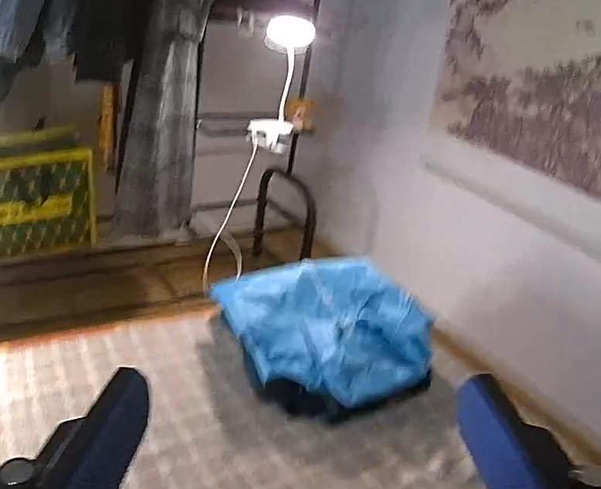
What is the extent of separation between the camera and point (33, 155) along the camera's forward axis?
1.052 meters

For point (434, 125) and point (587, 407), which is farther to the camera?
point (434, 125)

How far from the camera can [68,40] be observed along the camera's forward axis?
843 mm

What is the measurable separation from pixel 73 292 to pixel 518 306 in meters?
1.358

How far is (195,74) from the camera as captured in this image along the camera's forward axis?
3.770ft

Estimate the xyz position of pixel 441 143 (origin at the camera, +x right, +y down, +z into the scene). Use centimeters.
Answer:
(45.2, -32.5, 145.9)

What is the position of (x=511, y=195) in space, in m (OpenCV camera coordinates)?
(0.596, -0.142, 1.249)

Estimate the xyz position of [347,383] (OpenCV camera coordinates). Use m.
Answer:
(0.067, 0.198, 0.656)

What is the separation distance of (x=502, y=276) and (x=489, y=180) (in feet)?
0.929

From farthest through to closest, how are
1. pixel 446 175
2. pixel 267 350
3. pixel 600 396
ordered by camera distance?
pixel 446 175
pixel 600 396
pixel 267 350

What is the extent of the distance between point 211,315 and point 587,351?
0.953 meters

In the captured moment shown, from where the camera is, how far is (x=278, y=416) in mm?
671

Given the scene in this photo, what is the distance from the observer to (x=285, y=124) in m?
1.284

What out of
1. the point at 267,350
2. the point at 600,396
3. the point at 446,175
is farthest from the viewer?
the point at 446,175

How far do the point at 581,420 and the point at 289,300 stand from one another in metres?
0.916

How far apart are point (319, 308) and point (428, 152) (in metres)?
0.911

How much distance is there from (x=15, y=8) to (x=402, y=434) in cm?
104.0

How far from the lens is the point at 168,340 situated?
0.799 meters

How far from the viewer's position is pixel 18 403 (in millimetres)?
595

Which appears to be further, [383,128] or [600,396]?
[383,128]

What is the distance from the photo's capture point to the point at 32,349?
2.323 ft

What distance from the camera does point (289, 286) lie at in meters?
0.829

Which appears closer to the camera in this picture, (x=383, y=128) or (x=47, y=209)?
(x=47, y=209)
